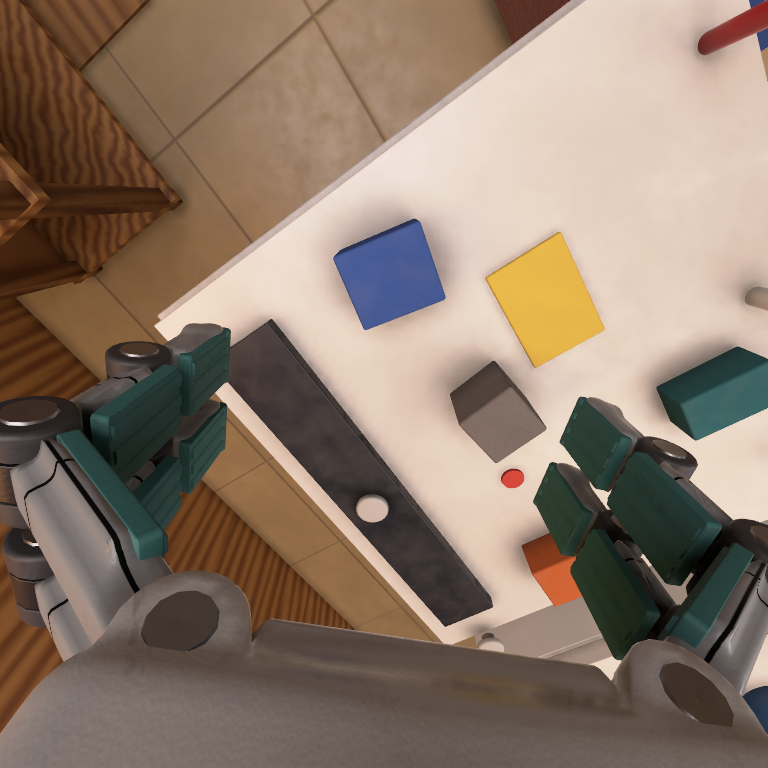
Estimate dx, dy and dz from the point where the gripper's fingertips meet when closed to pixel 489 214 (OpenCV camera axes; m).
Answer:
(0.107, -0.193, 0.284)

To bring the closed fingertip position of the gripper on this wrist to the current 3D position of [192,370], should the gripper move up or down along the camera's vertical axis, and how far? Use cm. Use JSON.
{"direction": "up", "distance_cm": 1.8}

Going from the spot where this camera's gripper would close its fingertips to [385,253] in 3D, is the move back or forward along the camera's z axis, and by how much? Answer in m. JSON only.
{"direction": "forward", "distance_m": 0.244}

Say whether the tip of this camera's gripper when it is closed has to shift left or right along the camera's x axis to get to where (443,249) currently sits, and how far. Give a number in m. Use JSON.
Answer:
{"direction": "right", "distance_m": 0.061}

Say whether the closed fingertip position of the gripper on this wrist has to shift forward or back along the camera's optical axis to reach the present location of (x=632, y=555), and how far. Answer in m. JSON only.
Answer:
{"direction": "back", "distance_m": 0.033}

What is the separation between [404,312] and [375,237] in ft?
0.256

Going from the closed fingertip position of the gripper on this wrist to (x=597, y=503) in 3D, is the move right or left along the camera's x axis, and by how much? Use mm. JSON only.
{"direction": "right", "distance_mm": 66}

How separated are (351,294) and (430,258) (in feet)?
0.278

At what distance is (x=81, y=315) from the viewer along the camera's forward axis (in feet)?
4.576

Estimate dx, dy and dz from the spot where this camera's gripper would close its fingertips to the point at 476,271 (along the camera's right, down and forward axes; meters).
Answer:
(0.099, -0.139, 0.308)

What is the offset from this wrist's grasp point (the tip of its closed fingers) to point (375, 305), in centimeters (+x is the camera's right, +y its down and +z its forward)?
(-1.3, -9.3, 26.5)

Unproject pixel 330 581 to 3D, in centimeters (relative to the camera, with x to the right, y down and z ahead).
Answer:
(-24.9, 91.9, 190.6)

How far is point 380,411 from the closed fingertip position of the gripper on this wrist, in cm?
38.3

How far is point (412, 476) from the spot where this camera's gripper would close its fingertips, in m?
0.441

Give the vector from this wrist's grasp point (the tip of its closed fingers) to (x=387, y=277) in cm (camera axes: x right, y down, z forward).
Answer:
(-0.1, -11.8, 25.3)

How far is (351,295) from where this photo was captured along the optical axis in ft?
1.342

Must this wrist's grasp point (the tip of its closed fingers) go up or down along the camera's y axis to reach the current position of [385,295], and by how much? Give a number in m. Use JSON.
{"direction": "up", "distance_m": 0.102}

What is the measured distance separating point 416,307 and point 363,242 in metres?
0.083

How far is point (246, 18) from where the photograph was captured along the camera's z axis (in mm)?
1062

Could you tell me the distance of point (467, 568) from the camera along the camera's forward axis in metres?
0.639
